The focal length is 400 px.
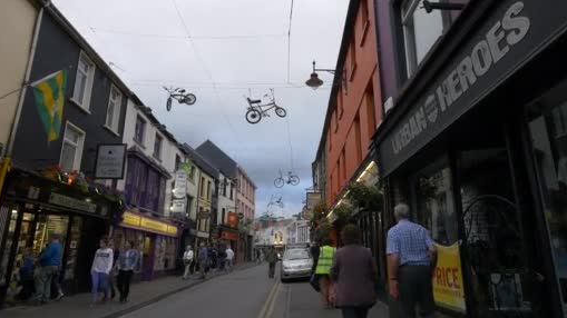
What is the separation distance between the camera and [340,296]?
179 inches

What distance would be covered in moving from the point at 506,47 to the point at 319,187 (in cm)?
3249

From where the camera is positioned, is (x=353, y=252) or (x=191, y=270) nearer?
(x=353, y=252)

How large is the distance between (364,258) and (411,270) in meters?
0.55

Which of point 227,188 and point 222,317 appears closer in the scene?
point 222,317

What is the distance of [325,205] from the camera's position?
21.3 meters

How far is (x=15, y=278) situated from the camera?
1134 centimetres

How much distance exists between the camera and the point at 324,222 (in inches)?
672

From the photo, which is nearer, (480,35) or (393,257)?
(480,35)

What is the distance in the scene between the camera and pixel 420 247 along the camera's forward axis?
457 cm

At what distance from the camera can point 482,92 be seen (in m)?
3.84

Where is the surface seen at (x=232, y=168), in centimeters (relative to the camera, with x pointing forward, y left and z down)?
(4781, 610, 113)

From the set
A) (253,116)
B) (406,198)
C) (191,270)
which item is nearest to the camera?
(406,198)

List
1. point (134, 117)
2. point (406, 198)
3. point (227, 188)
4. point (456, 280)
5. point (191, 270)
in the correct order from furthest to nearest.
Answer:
point (227, 188) → point (191, 270) → point (134, 117) → point (406, 198) → point (456, 280)

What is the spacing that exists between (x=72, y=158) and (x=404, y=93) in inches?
460

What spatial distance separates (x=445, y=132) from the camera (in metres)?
4.97

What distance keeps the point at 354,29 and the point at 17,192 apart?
10924mm

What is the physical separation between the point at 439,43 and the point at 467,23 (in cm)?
66

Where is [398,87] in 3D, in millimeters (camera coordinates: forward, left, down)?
(7623, -2248, -1405)

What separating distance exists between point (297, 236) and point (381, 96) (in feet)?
224

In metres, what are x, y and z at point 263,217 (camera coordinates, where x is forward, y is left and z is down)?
(75.97, 3.75, 11.15)

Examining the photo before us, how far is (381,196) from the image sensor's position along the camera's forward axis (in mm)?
9162

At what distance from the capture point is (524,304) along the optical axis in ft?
15.0
